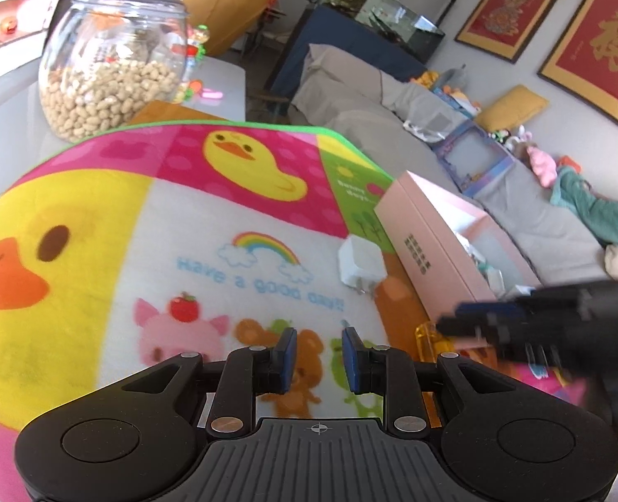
Find the depth of the white plug charger. Measure in centimetres.
24.8 cm

Point to the duck-print mat.
x=151, y=218

how far pixel x=418, y=68 from pixel x=507, y=396
Measure in centimetres.
257.9 cm

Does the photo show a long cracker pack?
no

